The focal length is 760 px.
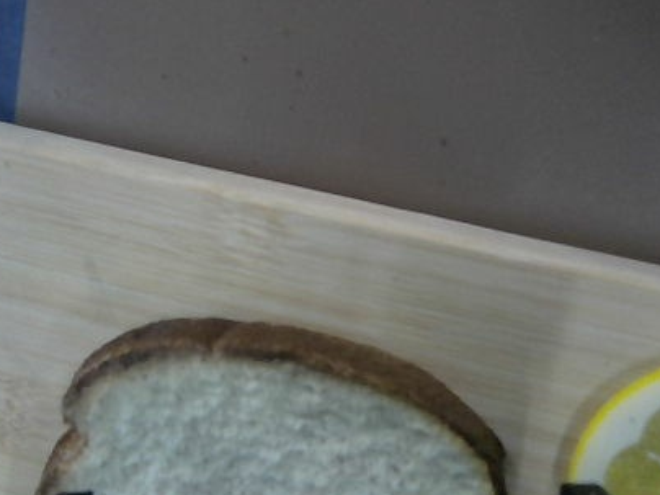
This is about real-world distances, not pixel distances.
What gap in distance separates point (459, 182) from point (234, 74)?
0.173 ft

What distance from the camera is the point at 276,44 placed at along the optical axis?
157 millimetres

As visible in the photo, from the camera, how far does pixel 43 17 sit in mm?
160

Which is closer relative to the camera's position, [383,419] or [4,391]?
[383,419]

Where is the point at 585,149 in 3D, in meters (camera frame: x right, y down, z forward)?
(0.051, -0.020, 0.156)

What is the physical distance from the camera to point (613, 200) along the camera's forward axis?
0.519 feet

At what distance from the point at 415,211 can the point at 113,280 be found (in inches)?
2.61

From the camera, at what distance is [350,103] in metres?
0.158

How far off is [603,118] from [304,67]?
0.200 feet

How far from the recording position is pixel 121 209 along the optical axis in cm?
15.6

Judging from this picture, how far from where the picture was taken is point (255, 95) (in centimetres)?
16.0

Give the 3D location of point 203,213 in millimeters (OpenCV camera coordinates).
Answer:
(-26, -7, 154)

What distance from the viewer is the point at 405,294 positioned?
0.154 meters

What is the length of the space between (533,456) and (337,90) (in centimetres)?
8.6

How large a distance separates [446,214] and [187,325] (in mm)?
60

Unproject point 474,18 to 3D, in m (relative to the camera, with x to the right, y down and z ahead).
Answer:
(0.029, -0.046, 0.152)

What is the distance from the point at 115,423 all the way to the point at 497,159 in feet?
0.314

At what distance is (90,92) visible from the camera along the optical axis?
6.42 inches

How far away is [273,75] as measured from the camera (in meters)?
0.158
